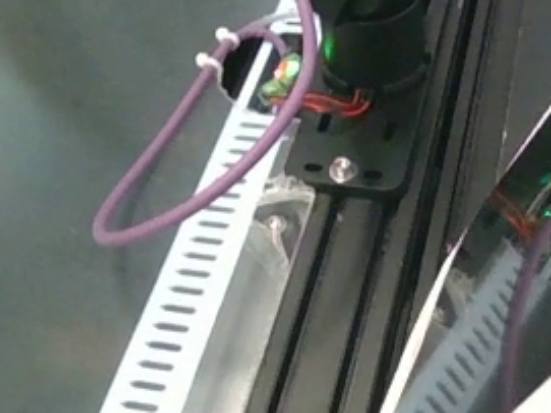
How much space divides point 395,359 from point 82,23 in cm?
34.7

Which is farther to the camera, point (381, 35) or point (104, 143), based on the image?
point (104, 143)

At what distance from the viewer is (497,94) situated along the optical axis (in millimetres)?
491

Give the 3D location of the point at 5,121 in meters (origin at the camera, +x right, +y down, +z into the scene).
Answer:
(-0.170, -0.054, 0.544)

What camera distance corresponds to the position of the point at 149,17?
587mm

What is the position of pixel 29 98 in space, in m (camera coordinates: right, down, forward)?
(-0.158, -0.070, 0.553)

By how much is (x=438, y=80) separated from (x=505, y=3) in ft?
0.334

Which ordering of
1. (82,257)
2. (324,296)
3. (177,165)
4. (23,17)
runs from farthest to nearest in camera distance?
(23,17) → (177,165) → (82,257) → (324,296)

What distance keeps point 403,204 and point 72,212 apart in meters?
0.192

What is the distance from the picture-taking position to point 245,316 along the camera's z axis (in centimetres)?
42.0

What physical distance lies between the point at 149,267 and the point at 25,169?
0.117 m

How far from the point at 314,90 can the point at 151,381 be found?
195 mm

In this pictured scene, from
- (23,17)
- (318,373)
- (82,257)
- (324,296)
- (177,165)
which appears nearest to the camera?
(318,373)

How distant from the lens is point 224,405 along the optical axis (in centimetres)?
39.1

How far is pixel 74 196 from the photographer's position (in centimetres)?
49.3

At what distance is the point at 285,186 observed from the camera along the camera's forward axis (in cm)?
46.5

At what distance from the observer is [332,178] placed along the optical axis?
45.5 cm

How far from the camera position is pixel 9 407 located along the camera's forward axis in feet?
1.354

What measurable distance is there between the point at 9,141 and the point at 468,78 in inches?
11.53

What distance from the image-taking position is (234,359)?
0.406 metres

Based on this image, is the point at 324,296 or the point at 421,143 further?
the point at 421,143

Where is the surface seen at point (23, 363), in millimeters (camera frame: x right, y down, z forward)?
(-126, 80, 427)

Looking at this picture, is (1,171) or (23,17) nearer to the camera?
(1,171)
